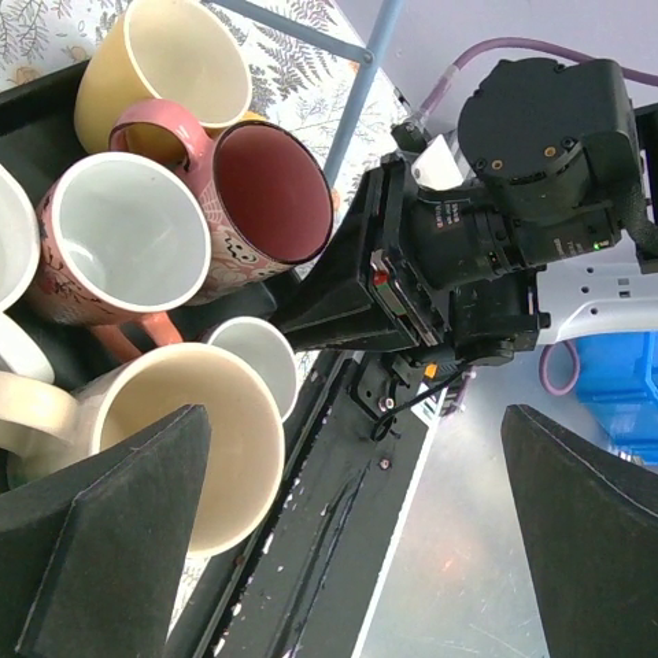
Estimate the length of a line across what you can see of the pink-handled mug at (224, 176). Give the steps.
True span ≈ 9.5 cm
Edge pixels: (194, 116), (274, 273)
Apparent span = √((274 - 194)² + (273 - 116)²) = 176 px
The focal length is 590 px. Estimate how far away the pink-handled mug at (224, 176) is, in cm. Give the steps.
Distance from the camera = focal length · true span / apparent span = 590 · 9.5 / 176 = 31.8 cm
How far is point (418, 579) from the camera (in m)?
0.542
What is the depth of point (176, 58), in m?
0.354
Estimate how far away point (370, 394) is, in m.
0.530
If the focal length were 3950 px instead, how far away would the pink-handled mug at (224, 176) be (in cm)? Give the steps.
Distance from the camera = focal length · true span / apparent span = 3950 · 9.5 / 176 = 213.2 cm
